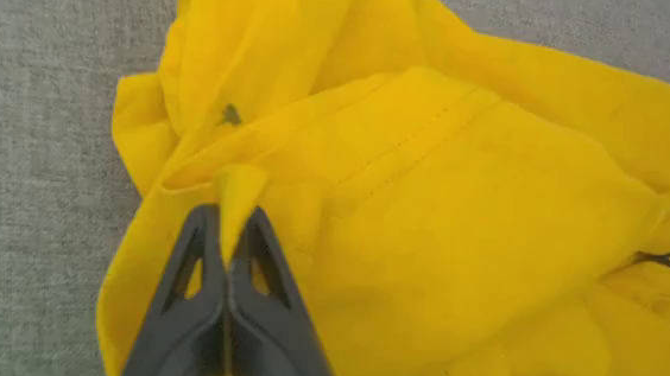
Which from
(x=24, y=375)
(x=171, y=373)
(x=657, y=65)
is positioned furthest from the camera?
(x=657, y=65)

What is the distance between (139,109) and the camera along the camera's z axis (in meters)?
0.124

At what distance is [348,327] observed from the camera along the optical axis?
0.387 ft

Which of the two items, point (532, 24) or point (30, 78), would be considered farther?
point (532, 24)

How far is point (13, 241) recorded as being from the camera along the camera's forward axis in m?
0.114

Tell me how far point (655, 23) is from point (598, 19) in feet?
0.166

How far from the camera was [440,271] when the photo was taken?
123 millimetres

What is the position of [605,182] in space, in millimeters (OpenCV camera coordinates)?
(63, -2, 149)

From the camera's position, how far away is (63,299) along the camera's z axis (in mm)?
118

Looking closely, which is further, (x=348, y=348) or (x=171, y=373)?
(x=348, y=348)

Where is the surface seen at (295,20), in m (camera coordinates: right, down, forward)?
(-0.008, -0.035, 0.122)

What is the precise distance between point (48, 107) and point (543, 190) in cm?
11.3

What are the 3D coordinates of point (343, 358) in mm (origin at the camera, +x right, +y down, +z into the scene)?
(1, 32, 118)

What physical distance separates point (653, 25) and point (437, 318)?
24.3cm

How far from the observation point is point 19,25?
0.409 feet

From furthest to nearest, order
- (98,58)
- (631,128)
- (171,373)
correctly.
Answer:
(631,128)
(98,58)
(171,373)

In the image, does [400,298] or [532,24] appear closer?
[400,298]

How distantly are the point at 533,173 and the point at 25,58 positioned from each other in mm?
118

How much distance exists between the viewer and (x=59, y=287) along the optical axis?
0.387 ft

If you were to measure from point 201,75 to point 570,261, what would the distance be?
0.090 meters

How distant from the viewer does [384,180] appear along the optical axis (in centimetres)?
12.3

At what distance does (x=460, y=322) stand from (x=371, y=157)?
0.037 metres

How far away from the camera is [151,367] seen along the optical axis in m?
0.068
